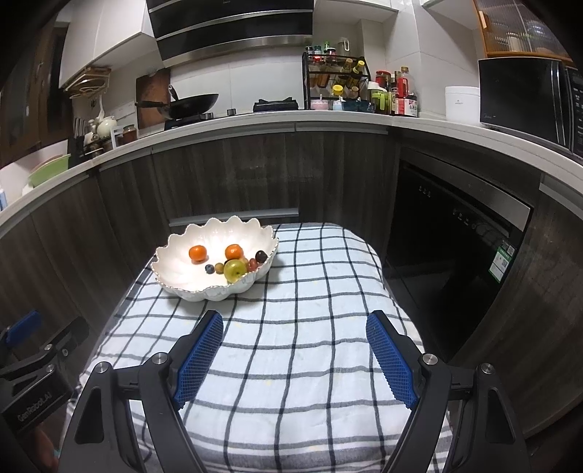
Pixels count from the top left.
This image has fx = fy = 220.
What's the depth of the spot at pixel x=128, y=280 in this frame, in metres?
Somewhere near 1.017 m.
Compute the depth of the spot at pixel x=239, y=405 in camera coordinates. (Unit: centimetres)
The spot at pixel x=239, y=405 sits about 23.7 cm away.
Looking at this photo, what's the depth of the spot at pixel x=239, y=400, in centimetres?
Depth: 24.3 cm.
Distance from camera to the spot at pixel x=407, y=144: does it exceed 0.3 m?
Yes.
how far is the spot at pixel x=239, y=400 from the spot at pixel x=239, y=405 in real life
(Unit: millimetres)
7 mm or so.
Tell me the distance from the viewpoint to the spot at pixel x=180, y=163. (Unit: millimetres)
The camera is 755 mm from the spot at pixel x=180, y=163.
